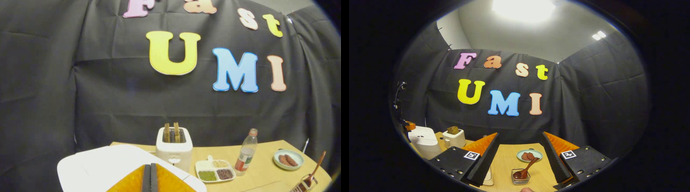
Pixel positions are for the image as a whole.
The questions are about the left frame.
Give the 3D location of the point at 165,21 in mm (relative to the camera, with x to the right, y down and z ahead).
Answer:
(-14, -570, 819)

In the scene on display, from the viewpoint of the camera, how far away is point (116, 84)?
82.5cm

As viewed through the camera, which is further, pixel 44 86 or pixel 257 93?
pixel 257 93

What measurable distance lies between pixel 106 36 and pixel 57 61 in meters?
0.395

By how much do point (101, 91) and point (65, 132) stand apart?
43.9 centimetres

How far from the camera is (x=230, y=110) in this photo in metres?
0.834

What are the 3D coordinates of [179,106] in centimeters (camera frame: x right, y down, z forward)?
(5.6, 6.7, 83.8)

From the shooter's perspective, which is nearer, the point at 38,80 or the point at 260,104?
the point at 38,80

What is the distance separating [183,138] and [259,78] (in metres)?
0.710

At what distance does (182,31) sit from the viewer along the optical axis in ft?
2.693

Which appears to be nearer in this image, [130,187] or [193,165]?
[130,187]

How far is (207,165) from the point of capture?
1.753ft

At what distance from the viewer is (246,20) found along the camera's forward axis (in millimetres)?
806

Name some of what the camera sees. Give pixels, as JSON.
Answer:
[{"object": "white rice cooker", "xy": [99, 170]}]

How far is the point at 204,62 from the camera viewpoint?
824 mm

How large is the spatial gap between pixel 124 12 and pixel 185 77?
714 mm

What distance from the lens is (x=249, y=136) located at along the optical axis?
1.434 feet

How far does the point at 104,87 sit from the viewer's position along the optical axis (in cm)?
82.4
